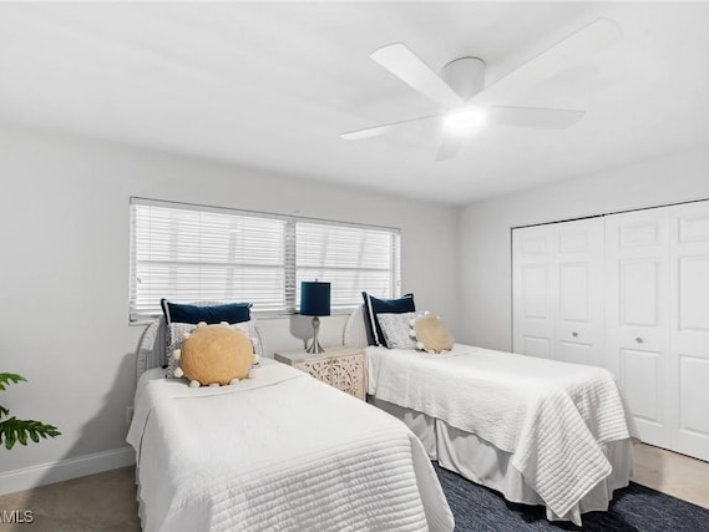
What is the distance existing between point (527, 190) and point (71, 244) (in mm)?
4074

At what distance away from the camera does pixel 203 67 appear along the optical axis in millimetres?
1812

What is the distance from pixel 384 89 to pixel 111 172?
2033 mm

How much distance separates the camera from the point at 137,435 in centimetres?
195

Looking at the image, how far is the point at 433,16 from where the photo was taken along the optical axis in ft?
4.83

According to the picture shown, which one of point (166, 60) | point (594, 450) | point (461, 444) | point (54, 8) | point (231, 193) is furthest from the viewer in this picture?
point (231, 193)

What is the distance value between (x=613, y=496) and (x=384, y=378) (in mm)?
1657

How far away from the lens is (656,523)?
214 centimetres

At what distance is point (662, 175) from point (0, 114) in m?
4.65

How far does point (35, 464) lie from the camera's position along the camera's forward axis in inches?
95.4

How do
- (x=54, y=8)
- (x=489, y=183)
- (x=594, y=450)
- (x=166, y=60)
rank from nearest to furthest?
1. (x=54, y=8)
2. (x=166, y=60)
3. (x=594, y=450)
4. (x=489, y=183)

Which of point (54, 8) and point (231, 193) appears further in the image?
point (231, 193)

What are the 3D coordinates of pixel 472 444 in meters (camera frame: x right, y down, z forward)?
(0.78, 1.18, 2.57)

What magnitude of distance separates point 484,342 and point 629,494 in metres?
2.16

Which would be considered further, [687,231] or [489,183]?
[489,183]

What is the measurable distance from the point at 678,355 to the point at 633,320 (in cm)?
38

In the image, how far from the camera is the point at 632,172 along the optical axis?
3.30 metres

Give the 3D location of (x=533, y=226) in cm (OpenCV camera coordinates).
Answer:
(186, -41, 405)

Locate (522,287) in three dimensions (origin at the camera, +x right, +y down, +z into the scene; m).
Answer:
(1.79, 0.23, 4.15)

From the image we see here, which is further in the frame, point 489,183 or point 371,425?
point 489,183

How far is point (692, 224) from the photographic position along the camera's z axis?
2989 millimetres

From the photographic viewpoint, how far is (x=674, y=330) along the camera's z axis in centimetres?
305

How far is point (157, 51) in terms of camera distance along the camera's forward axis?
1.68 meters
